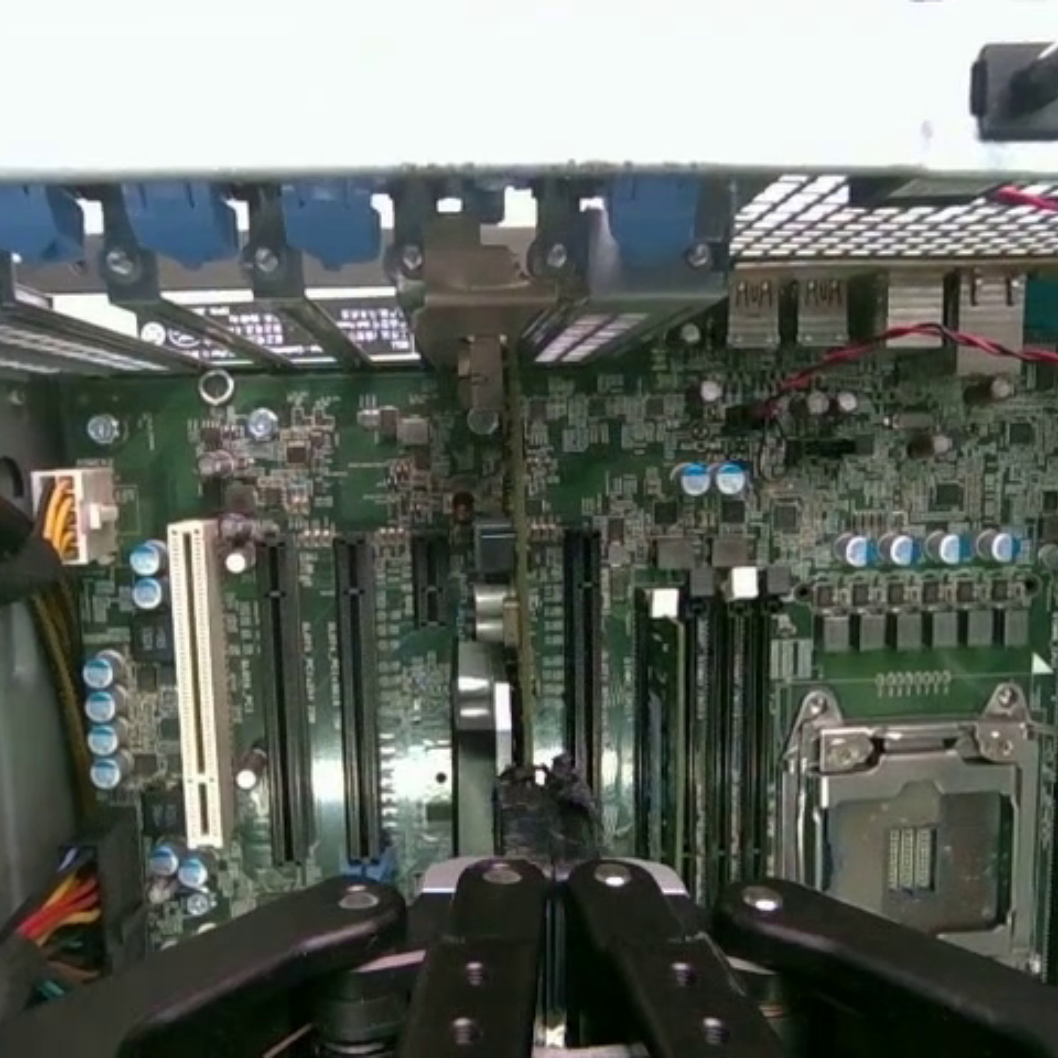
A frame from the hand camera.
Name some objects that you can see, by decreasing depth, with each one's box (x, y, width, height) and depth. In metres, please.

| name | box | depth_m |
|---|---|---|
| blue silver capacitor | [833, 533, 40, 36] | 0.236 |
| black RAM slot | [256, 540, 57, 326] | 0.236 |
| blue silver capacitor | [924, 531, 44, 35] | 0.235 |
| black RAM slot | [562, 531, 40, 265] | 0.234 |
| black RAM slot | [333, 533, 51, 327] | 0.234 |
| black RAM slot | [410, 533, 40, 95] | 0.233 |
| blue silver capacitor | [712, 461, 37, 37] | 0.231 |
| blue silver capacitor | [90, 749, 42, 42] | 0.228 |
| blue silver capacitor | [86, 721, 42, 35] | 0.228 |
| blue silver capacitor | [84, 685, 42, 38] | 0.227 |
| blue silver capacitor | [82, 650, 46, 40] | 0.227 |
| blue silver capacitor | [132, 577, 33, 34] | 0.226 |
| blue silver capacitor | [128, 540, 40, 37] | 0.225 |
| white PCI slot | [168, 520, 68, 329] | 0.220 |
| blue plastic clip | [606, 176, 95, 88] | 0.113 |
| blue plastic clip | [282, 181, 99, 90] | 0.111 |
| blue plastic clip | [123, 183, 115, 86] | 0.109 |

